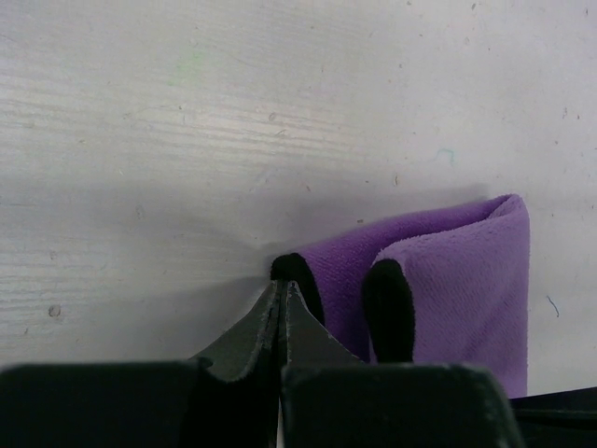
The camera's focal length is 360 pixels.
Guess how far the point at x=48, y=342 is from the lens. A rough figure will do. 13 cm.
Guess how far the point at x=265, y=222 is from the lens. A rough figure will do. 16 cm.
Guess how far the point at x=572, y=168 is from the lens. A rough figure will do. 25 cm.
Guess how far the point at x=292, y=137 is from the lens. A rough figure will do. 16 cm.
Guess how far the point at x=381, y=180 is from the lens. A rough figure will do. 18 cm.
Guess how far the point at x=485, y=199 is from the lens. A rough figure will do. 22 cm.
